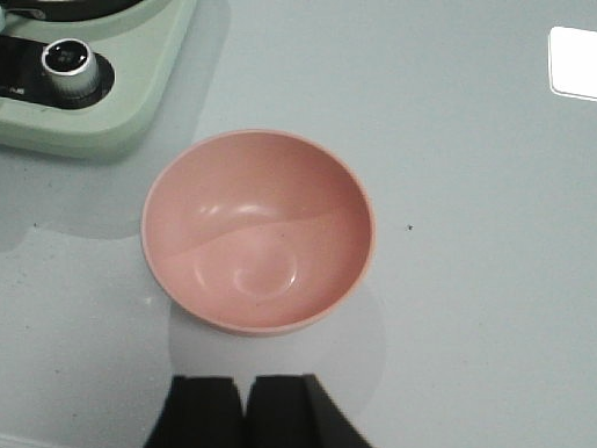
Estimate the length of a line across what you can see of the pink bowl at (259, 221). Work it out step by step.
True size ≈ 12.8 cm
Edges: (182, 306), (332, 156)
Size in pixels = √((332 − 182)² + (306 − 156)²) = 212 px
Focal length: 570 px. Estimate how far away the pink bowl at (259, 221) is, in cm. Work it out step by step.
Distance = focal length × true size ÷ size in pixels = 570 × 12.8 ÷ 212 = 34.4 cm
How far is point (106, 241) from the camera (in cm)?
37.6
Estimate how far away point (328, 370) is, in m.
0.34
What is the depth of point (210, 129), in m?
0.42
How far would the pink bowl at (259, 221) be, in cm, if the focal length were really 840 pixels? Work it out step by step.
Distance = focal length × true size ÷ size in pixels = 840 × 12.8 ÷ 212 = 50.7 cm
